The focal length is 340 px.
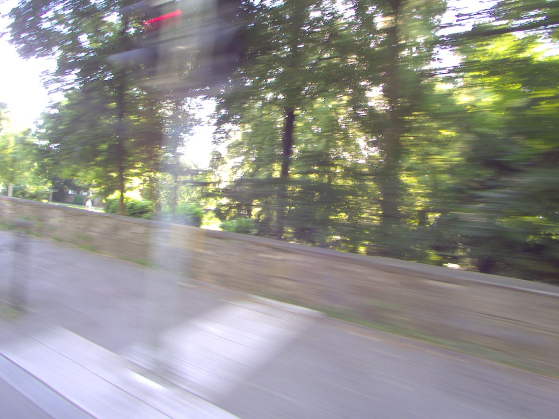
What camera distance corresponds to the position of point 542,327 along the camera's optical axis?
11.8 ft

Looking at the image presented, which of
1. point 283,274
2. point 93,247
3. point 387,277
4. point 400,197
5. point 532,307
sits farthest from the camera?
point 93,247

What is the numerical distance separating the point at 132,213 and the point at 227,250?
69.3 feet

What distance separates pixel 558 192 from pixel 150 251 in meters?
6.50

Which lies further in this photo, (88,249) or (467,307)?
(88,249)

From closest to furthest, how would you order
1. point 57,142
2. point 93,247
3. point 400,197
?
1. point 400,197
2. point 93,247
3. point 57,142

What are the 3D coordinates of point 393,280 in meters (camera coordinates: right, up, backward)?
(1.39, -0.84, -4.28)

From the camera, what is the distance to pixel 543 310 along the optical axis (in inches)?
141

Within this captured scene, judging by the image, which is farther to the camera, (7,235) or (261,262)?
(7,235)

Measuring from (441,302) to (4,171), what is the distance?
1826 cm

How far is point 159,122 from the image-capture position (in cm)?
907

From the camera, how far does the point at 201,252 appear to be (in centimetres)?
574

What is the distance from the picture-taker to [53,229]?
8057 millimetres

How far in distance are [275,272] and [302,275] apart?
17.0 inches

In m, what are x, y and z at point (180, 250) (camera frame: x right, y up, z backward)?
(-0.79, -0.32, -2.72)

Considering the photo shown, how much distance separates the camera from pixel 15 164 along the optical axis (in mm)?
14647

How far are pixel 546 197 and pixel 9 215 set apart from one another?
11.9m

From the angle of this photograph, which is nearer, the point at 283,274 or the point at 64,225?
the point at 283,274

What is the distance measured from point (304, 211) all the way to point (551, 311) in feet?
14.3

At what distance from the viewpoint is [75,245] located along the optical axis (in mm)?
7601

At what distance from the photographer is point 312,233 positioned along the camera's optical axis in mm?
7225

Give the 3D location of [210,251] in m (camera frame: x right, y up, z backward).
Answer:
(-1.15, -0.68, -5.64)

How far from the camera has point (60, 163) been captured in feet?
41.1
